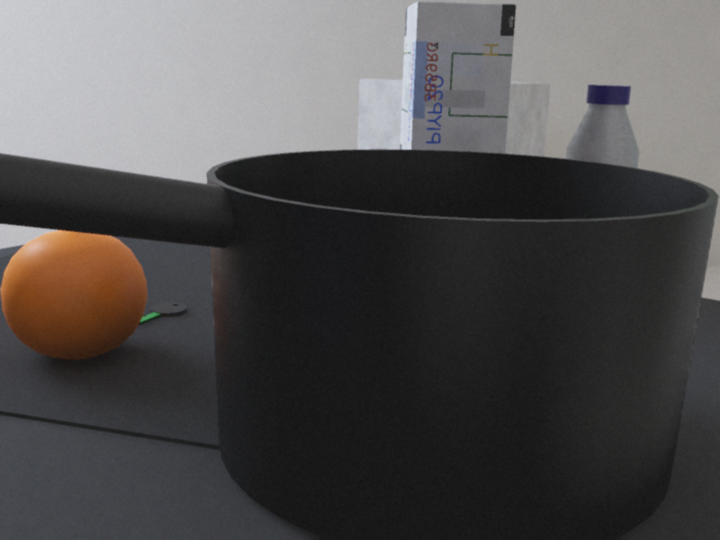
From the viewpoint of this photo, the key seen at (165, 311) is 50.6 centimeters away.
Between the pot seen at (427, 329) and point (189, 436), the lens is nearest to the pot seen at (427, 329).
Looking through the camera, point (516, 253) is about 23.5 centimeters away.
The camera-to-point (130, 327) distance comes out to 42.3 centimeters.
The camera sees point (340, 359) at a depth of 25.5 centimeters.
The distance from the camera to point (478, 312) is 24.0 centimeters.
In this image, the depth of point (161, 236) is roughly 27.0 centimeters.
